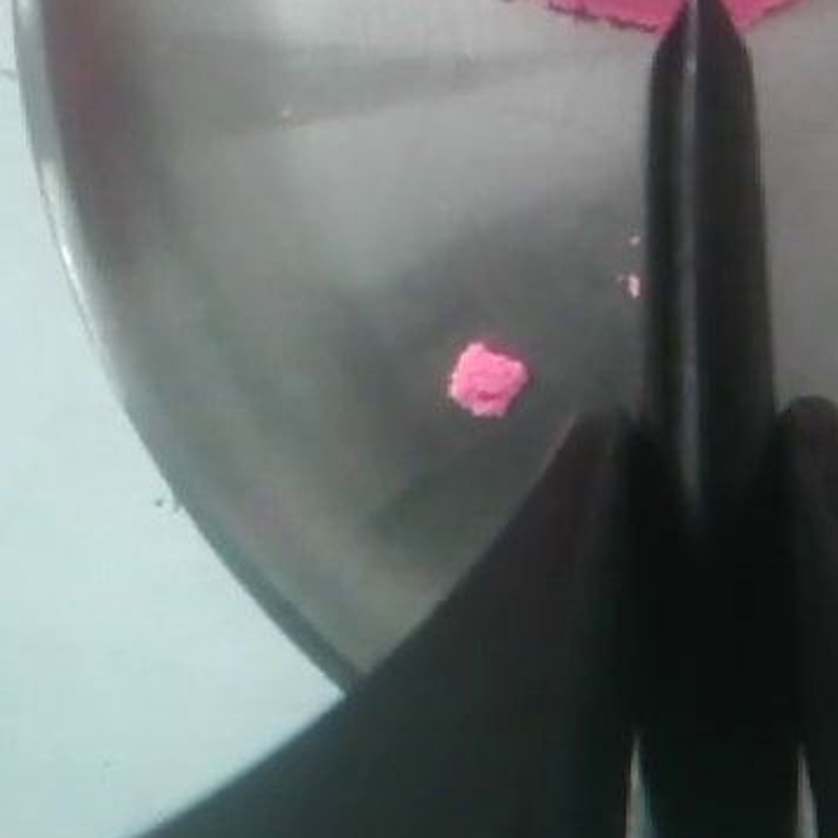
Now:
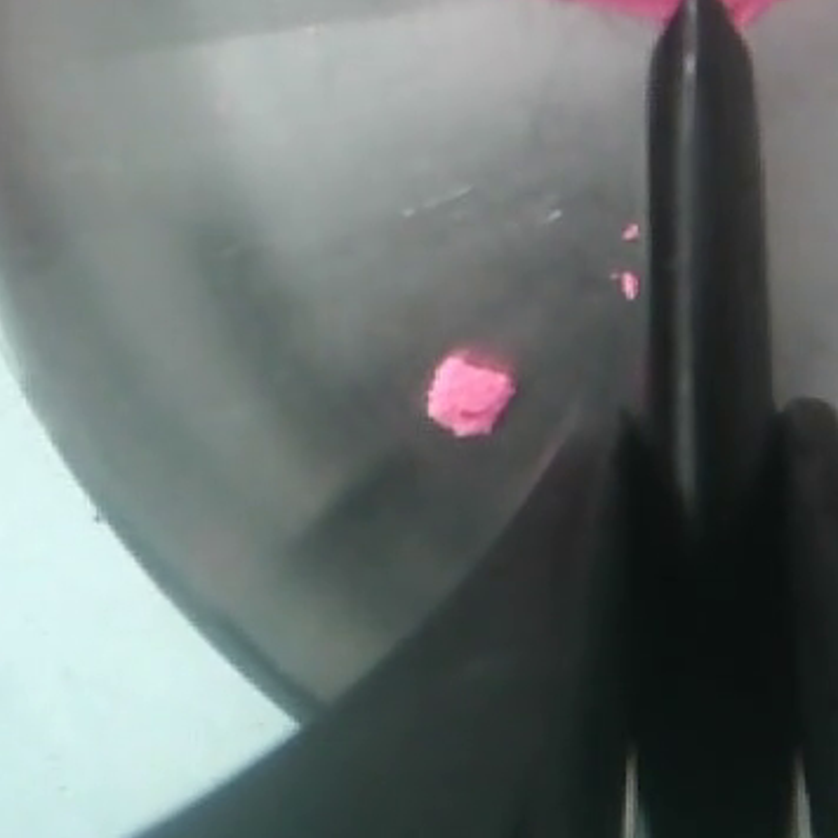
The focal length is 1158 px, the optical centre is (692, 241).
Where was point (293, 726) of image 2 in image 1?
[332, 698]
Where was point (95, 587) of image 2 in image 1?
[152, 570]
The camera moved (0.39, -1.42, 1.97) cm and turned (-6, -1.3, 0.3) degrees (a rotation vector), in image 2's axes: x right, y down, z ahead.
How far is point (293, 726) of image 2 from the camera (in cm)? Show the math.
In image 1: (332, 698)
Lens distortion: small
Corrected for the turn = (332, 698) rotated by (6, 1.3, -0.3) degrees = (374, 562)
Disparity in y = 562 − 726 = -164 px
Pixels from centre = 562 − 241 = 321 px
Depth = (focal length × move down − pixels from centre × move ahead) / disparity = (1158 × (-1.42) − 321 × 1.97) / (-164) = (-1644.36 − 632.37) / (-164) = -2276.73 / (-164) = 13.9 cm
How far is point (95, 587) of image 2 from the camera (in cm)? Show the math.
In image 1: (152, 570)
Lens distortion: small
Corrected for the turn = (152, 570) rotated by (6, 1.3, -0.3) degrees = (197, 442)
Disparity in y = 442 − 587 = -145 px
Pixels from centre = 442 − 241 = 201 px
Depth = (focal length × move down − pixels from centre × move ahead) / disparity = (1158 × (-1.42) − 201 × 1.97) / (-145) = (-1644.36 − 395.97) / (-145) = -2040.33 / (-145) = 14.1 cm
